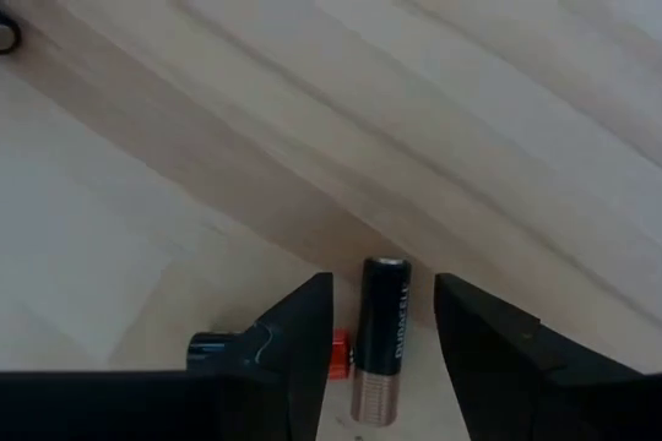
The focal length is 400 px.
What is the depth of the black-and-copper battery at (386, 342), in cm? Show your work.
True size ~ 1.4 cm
Edges: (356, 339), (404, 344)
Size in pixels = sqrt((404 - 356)**2 + (344 - 339)**2) = 48 px
Depth = focal length * true size / size in pixels = 400 * 1.4 / 48 = 11.7 cm
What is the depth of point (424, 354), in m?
0.12
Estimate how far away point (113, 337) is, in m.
0.14
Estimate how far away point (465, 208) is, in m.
0.12
